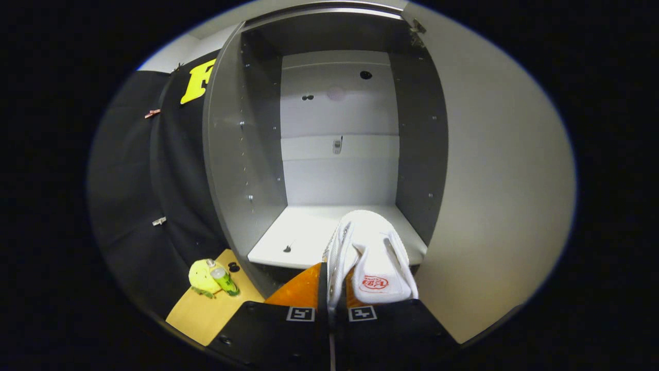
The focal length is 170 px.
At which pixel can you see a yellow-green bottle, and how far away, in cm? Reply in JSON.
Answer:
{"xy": [224, 281], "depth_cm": 36.5}

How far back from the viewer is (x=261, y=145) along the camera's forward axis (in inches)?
13.27

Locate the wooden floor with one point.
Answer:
(206, 314)

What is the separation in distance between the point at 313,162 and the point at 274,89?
0.271m

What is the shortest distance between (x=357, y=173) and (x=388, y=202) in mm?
147

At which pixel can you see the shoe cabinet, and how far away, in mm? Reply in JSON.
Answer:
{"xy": [226, 154], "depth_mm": 218}

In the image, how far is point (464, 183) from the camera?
167 millimetres

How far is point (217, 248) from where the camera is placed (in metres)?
0.660

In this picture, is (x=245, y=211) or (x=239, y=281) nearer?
(x=245, y=211)

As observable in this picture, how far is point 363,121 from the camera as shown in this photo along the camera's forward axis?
428 mm

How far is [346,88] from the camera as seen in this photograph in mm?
393

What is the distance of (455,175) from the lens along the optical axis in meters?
0.186

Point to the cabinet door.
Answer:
[494,196]

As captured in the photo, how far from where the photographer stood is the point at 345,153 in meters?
0.468

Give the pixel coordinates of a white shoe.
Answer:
[373,257]

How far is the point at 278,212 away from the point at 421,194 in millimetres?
361

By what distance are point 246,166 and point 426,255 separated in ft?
1.251

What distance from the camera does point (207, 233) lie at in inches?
24.81

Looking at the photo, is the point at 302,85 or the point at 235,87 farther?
the point at 302,85

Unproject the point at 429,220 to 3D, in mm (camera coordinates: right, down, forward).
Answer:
(180, 61, 281)

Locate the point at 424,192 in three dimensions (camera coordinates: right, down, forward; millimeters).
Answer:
(182, 0, 305)

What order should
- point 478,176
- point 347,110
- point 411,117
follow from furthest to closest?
point 347,110 → point 411,117 → point 478,176
